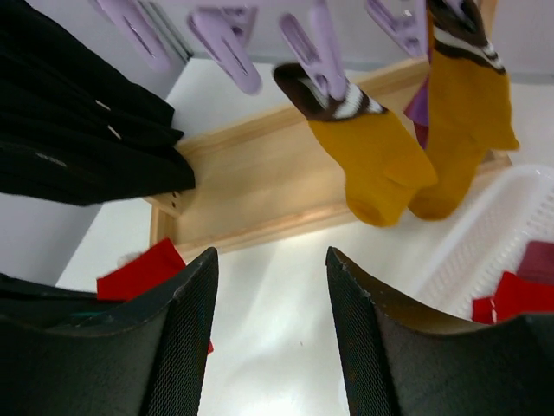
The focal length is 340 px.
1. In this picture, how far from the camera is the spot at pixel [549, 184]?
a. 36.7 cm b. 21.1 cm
a. 36.7 cm
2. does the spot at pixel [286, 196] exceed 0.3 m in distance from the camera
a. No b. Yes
b. Yes
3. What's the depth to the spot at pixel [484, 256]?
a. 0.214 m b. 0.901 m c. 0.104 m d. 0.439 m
d. 0.439 m
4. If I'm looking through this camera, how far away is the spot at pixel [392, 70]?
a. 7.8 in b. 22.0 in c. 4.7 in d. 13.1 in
b. 22.0 in
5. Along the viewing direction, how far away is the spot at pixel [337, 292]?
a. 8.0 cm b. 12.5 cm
b. 12.5 cm
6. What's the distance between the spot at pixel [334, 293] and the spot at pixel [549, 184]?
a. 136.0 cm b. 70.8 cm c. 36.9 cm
c. 36.9 cm
